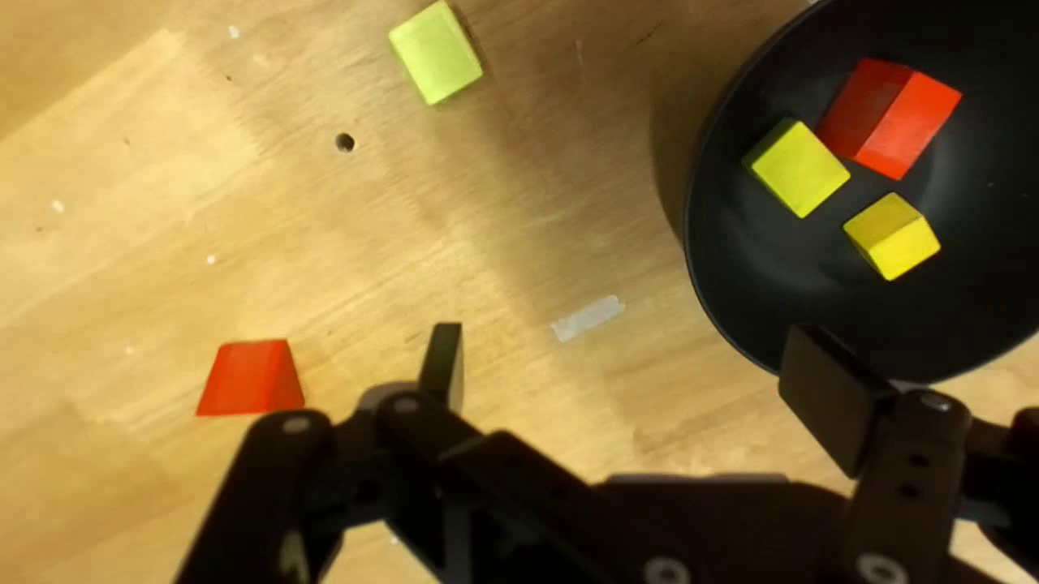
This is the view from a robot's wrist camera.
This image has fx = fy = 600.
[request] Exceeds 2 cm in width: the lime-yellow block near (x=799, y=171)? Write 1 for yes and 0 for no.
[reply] 1
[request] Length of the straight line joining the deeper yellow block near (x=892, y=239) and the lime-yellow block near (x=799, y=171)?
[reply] They're about 5.9 cm apart.
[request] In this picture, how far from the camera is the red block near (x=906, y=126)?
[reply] The depth is 24.9 cm.
